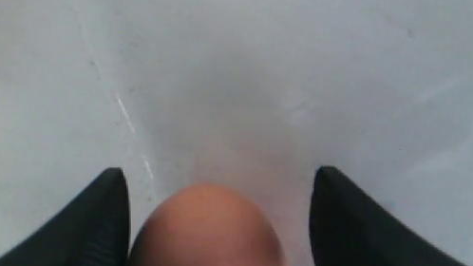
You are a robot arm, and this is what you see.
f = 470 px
Input: For a straight-on approach to the egg at (x=208, y=265), what lateral and vertical repositioning does the gripper need first?
Output: left by 3 millimeters; down by 1 millimeter
